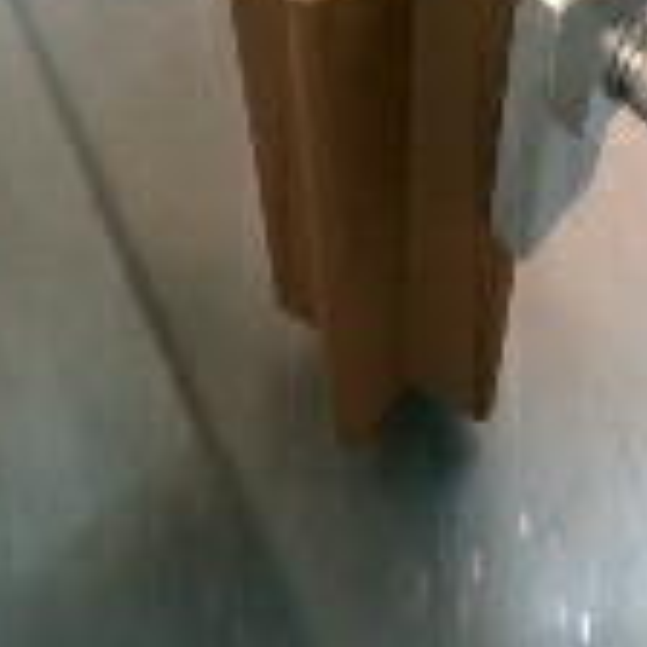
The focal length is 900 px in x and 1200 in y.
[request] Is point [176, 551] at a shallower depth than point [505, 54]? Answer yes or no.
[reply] No.
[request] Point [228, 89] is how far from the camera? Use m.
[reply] 0.253 m.
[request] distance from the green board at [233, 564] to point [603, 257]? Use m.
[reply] Green board not found.
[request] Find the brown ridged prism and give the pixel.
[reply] [372, 49]
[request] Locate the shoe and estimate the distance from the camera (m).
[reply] Not in view.
